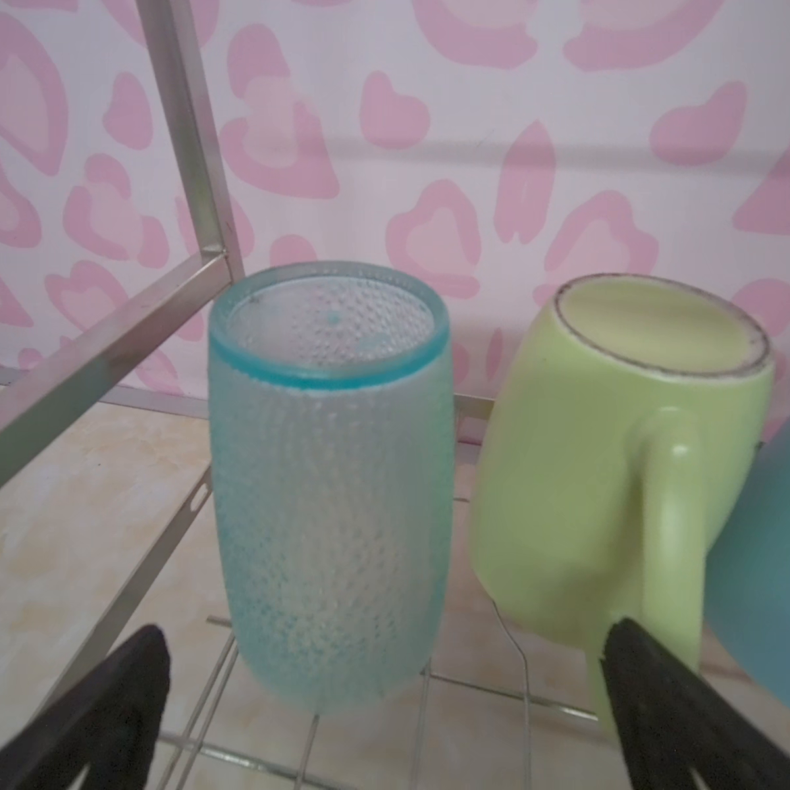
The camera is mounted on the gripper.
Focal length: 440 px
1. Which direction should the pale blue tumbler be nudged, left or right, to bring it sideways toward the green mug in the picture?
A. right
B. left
A. right
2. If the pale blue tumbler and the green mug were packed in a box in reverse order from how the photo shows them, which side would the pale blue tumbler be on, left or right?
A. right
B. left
A. right
